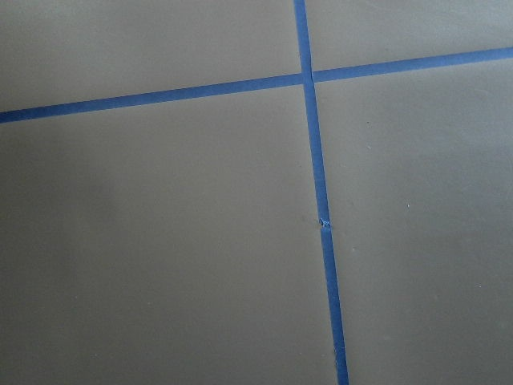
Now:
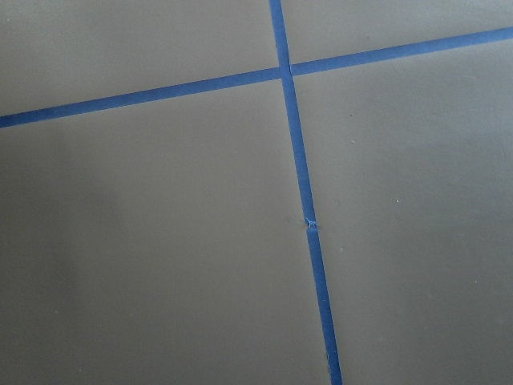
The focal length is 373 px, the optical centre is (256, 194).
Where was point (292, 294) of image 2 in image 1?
[304, 291]
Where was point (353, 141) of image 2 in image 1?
[368, 147]
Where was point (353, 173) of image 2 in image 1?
[368, 177]
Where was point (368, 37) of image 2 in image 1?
[387, 49]
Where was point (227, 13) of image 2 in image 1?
[254, 20]
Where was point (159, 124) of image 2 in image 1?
[184, 122]
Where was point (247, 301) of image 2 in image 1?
[260, 295]
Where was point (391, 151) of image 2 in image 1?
[404, 158]
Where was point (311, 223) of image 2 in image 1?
[325, 223]
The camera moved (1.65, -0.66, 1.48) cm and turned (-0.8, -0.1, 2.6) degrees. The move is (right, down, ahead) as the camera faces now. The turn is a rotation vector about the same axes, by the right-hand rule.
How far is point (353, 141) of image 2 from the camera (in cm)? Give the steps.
Same point in image 1: (368, 147)
Lens distortion: small
With the camera's turn undone = (368, 147) rotated by (0.8, 0.1, -2.6) degrees = (367, 137)
Parallax in x = 367 − 353 = 14 px
Pixels from centre = 367 − 256 = 111 px
Depth = (focal length × move right − pixels from centre × move ahead) / parallax = (373 × 1.65 − 111 × 1.48) / 14 = (615.45 − 164.28) / 14 = 451.17 / 14 = 32.2 cm
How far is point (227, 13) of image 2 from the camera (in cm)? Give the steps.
Same point in image 1: (254, 20)
Lens distortion: small
With the camera's turn undone = (254, 20) rotated by (0.8, 0.1, -2.6) degrees = (247, 14)
Parallax in x = 247 − 227 = 20 px
Pixels from centre = 247 − 256 = -9 px
Depth = (focal length × move right − pixels from centre × move ahead) / parallax = (373 × 1.65 − (-9) × 1.48) / 20 = (615.45 − (-13.32)) / 20 = 628.77 / 20 = 31.4 cm
